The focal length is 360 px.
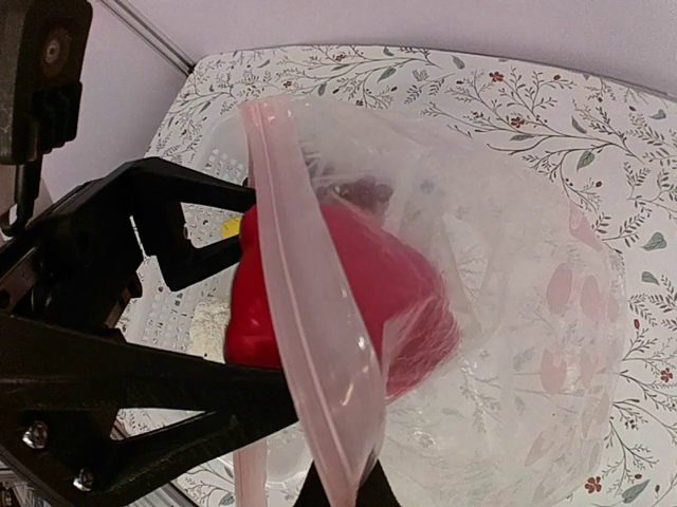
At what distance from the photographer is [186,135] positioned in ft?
1.941

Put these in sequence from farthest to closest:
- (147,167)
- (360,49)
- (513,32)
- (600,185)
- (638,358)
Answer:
(360,49), (513,32), (600,185), (638,358), (147,167)

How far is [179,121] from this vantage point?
0.619 metres

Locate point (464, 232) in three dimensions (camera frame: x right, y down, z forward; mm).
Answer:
(115, -17, 319)

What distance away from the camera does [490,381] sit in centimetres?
29.1

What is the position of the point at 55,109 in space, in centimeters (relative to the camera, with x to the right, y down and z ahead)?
(-9.1, -4.5, 8.3)

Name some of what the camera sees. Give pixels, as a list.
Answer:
- zipper (308, 306)

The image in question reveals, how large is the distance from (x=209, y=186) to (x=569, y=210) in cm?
33.6

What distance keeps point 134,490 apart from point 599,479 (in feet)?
1.229

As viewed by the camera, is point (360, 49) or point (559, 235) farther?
point (360, 49)

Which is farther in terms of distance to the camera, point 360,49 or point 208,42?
point 208,42

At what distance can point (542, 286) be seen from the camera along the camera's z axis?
0.294 metres

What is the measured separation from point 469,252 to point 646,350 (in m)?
0.211

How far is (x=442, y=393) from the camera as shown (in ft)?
0.996

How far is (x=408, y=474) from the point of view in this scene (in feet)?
0.959

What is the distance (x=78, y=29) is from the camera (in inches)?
3.07

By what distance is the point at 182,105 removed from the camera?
63.4 cm

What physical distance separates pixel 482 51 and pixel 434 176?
0.246 m
